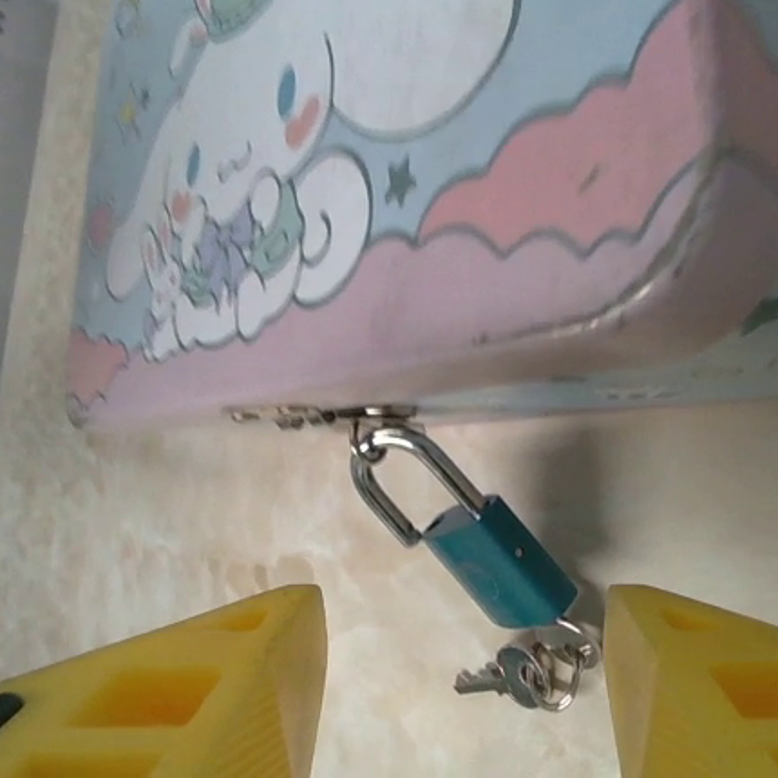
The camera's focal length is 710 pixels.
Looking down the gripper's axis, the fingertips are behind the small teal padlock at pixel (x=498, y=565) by 3.2 cm.
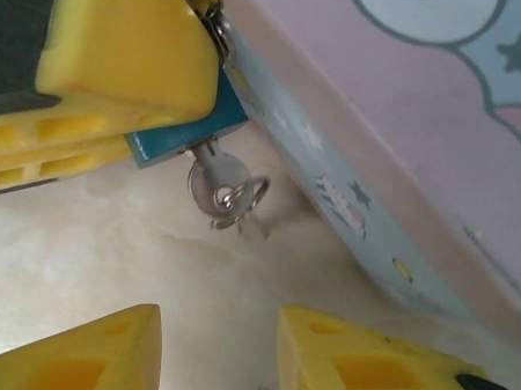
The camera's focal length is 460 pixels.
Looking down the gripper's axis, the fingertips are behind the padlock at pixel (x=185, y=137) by 0.9 cm.
